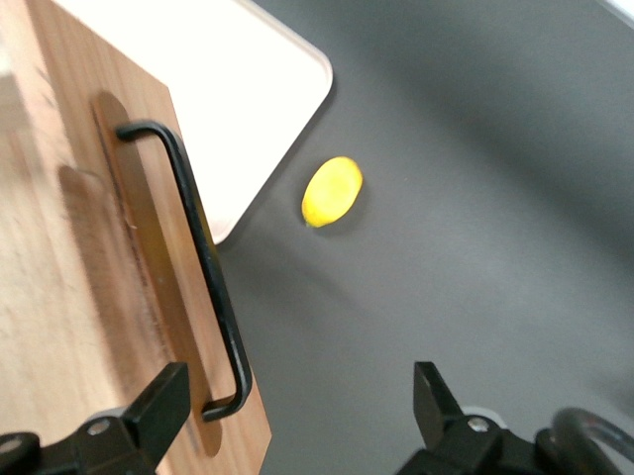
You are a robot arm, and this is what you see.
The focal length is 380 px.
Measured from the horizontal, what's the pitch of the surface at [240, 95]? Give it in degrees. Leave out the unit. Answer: 1
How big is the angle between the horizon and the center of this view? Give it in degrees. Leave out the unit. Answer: 82
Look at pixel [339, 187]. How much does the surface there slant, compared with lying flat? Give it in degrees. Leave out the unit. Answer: 6
